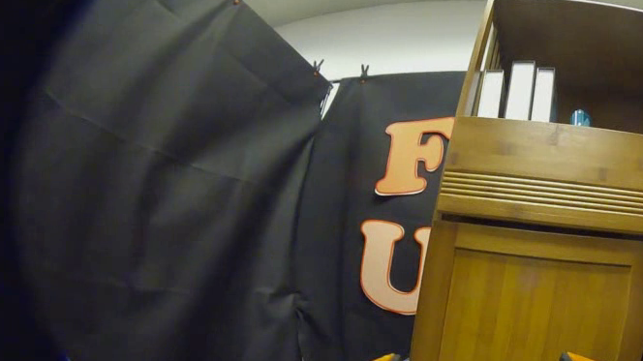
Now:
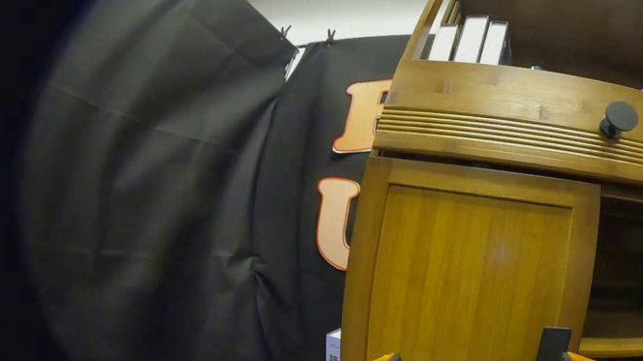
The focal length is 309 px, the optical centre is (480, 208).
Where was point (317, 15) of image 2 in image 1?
[347, 48]
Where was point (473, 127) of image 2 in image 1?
[536, 191]
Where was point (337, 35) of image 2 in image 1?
[371, 70]
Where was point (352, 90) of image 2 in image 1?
[391, 130]
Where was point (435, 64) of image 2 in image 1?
[492, 122]
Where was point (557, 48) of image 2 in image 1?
[596, 87]
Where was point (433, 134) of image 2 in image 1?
[498, 198]
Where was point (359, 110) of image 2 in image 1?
[400, 152]
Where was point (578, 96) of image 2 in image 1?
[633, 154]
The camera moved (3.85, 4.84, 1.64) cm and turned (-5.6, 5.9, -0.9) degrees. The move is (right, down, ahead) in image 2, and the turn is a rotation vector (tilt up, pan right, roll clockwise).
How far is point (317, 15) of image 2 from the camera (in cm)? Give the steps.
Match in image 1: (347, 48)
Lens distortion: too large to triangulate
Depth by eye ~ 146.2 cm
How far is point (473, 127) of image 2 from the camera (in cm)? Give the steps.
Match in image 1: (536, 191)
Lens distortion: too large to triangulate
Depth by eye ~ 34.9 cm
